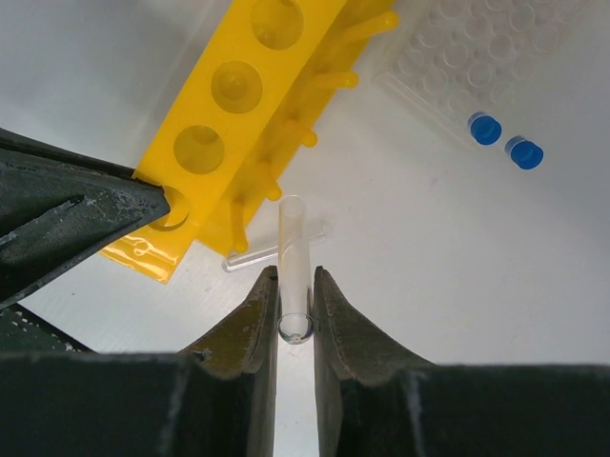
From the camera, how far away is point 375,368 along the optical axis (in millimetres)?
67

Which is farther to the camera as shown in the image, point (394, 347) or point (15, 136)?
point (15, 136)

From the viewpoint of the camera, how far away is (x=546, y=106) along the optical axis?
0.281 metres

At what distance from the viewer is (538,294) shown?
31.7 cm

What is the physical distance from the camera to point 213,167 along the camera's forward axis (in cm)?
18.8

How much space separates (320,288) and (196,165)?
99mm

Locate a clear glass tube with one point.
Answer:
(293, 251)

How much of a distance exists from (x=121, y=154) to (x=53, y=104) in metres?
0.053

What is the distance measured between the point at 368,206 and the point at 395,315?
0.089 metres

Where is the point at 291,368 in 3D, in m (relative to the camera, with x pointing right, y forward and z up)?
(-0.011, 0.322, -0.110)

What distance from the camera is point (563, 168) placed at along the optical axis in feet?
0.961

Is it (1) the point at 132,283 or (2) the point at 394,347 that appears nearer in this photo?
(2) the point at 394,347

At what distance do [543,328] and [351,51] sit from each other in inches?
10.15

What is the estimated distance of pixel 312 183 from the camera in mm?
288

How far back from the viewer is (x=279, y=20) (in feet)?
0.584

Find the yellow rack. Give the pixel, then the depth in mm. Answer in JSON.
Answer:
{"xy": [219, 116], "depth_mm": 179}

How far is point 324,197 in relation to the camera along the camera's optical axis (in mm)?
291

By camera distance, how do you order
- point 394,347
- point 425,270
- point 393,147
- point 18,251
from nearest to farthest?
point 394,347 → point 18,251 → point 393,147 → point 425,270

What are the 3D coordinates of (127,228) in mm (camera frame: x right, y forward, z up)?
(-78, 180, 0)
